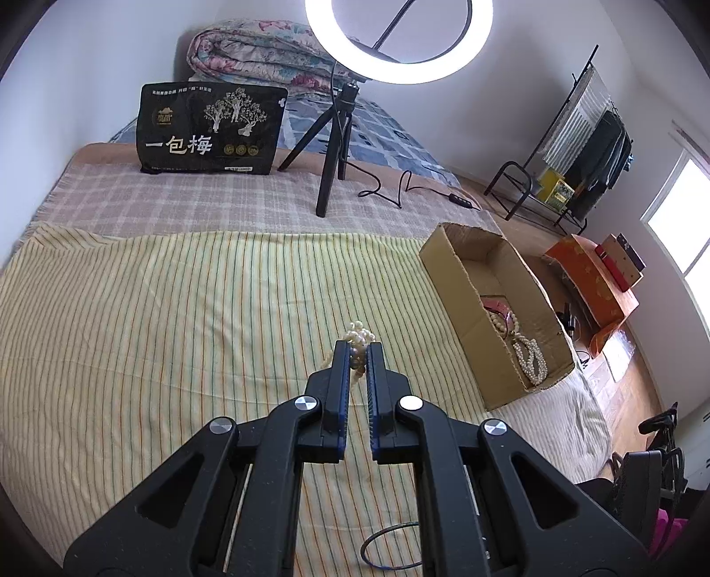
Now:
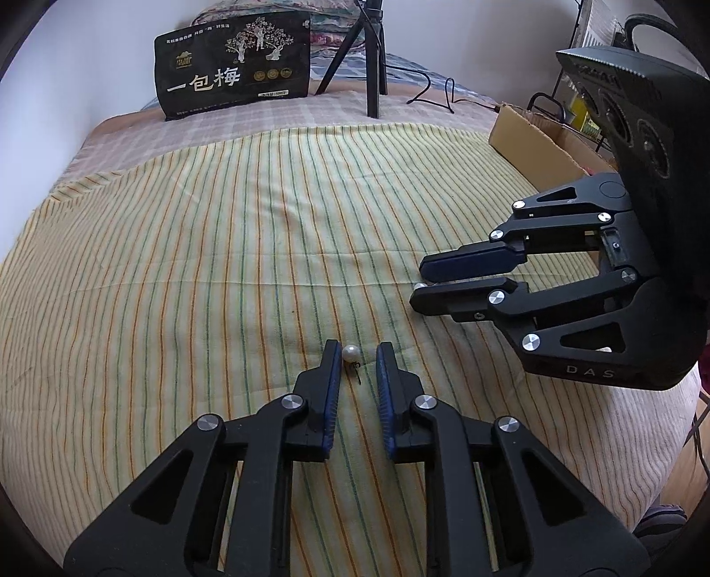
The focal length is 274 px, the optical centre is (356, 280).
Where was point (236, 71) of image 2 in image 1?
[209, 141]
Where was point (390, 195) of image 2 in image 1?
[303, 326]
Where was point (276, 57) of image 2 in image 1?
[247, 132]
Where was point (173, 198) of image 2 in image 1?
[141, 294]
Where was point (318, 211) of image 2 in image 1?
[246, 337]
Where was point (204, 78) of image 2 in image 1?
[180, 141]
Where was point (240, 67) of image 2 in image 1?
[213, 137]
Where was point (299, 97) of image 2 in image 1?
[261, 175]
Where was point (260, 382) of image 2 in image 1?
hidden
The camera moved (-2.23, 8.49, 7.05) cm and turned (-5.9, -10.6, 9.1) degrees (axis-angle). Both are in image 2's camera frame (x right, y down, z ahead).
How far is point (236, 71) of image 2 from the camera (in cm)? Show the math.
In image 1: (209, 141)
Lens distortion: too large to triangulate
Depth ≈ 27.8 cm
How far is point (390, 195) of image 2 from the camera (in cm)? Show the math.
In image 1: (303, 326)
Lens distortion: small
Without the rotation = (303, 326) rotated by (5.9, 10.6, -9.1) degrees = (360, 301)
Parallax in y = 301 - 195 = 106 px
Pixels from centre = 301 - 280 = 21 px
Depth = (focal length * move down - pixels from centre * move ahead) / parallax = (274 * 8.49 - 21 * 7.05) / 106 = (2326.26 - 148.05) / 106 = 2178.21 / 106 = 20.5 cm
